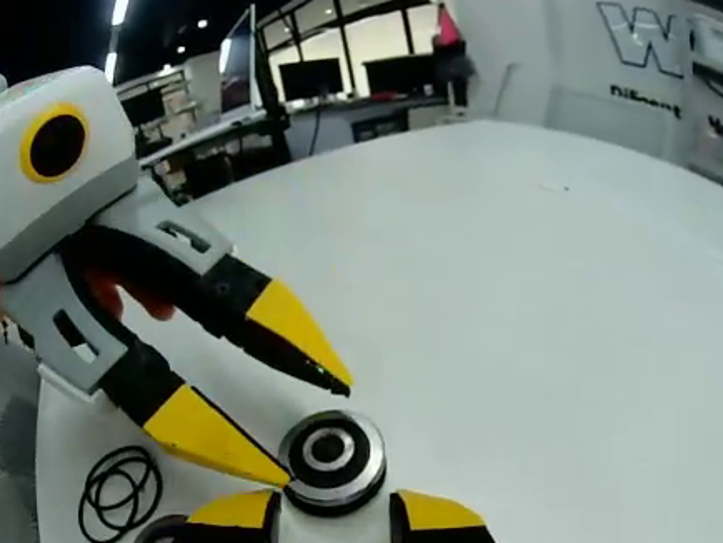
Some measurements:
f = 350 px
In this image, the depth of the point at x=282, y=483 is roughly 4 inches.
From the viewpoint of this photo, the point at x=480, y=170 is 19 inches away.
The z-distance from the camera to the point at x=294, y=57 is 151 inches.
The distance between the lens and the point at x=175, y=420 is 3 inches.
